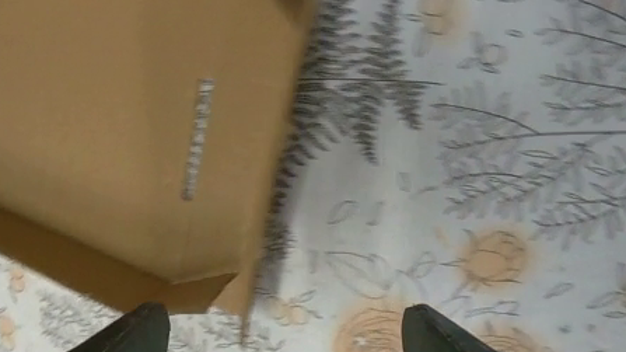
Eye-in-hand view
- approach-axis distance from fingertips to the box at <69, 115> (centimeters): 13.4
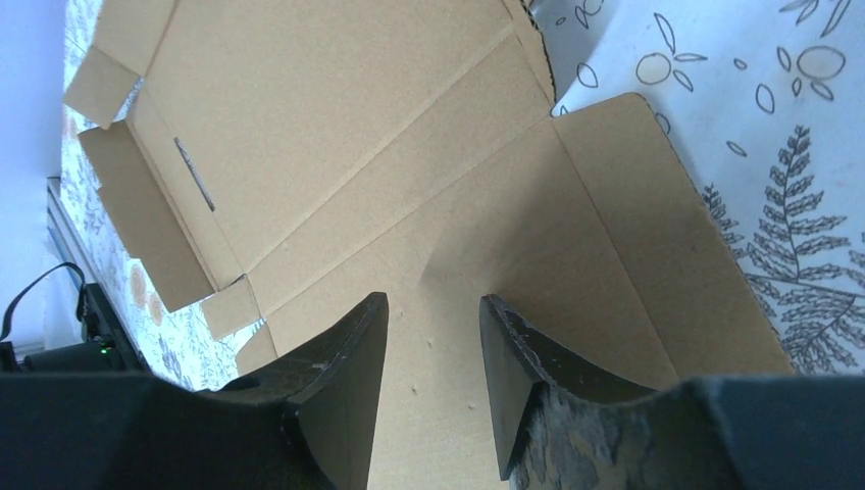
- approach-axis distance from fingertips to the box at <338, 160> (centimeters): 6.8
